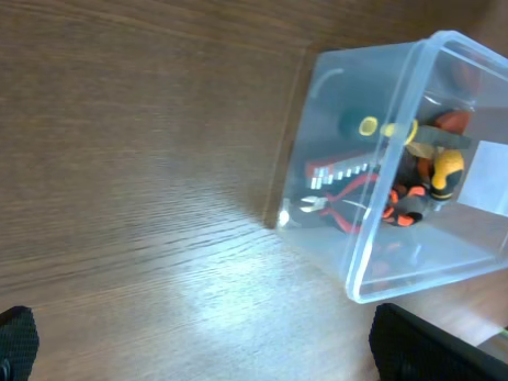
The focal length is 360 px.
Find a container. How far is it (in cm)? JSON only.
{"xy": [398, 83], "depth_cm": 23.1}
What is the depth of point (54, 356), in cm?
25.3
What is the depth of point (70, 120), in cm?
21.1
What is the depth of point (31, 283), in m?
0.229
